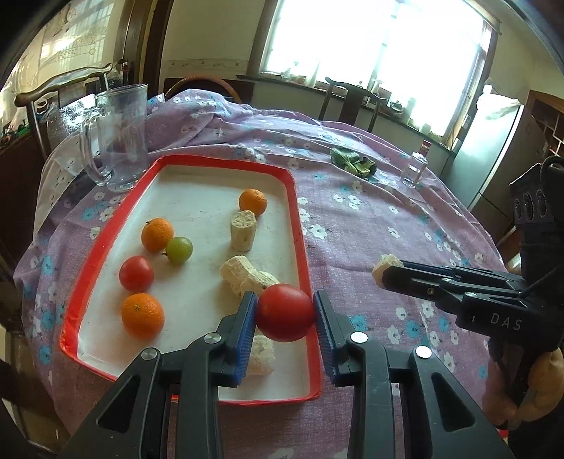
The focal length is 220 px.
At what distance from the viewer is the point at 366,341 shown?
7.5 centimetres

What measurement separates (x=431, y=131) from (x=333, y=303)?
1.97 metres

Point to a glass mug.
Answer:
(122, 136)

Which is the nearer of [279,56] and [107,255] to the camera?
[107,255]

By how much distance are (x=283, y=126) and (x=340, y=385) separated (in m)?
0.67

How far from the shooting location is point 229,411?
0.12 metres

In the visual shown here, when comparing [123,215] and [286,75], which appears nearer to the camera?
[123,215]

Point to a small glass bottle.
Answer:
(415,168)

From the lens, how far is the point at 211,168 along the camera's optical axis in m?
0.31

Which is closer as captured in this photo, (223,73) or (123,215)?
(123,215)

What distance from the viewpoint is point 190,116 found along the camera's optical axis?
0.35m

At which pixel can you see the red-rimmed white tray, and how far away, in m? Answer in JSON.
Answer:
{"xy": [298, 226], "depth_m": 0.242}

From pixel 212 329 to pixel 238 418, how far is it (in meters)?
0.08

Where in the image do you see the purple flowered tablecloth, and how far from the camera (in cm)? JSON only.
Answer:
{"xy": [370, 229], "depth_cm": 31.9}

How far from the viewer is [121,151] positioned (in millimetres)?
221

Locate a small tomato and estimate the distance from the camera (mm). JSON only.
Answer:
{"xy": [136, 273], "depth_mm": 152}

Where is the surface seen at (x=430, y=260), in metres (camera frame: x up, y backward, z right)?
(-0.031, -0.305, 0.244)

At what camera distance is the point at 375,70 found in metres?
1.17

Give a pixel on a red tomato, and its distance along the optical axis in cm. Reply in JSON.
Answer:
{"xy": [284, 312], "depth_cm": 10.3}

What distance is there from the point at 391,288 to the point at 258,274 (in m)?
0.10

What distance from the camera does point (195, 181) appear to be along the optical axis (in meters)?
0.29

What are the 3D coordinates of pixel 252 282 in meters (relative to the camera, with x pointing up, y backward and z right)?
(-0.032, -0.168, -0.025)

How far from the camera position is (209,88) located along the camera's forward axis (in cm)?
131.8
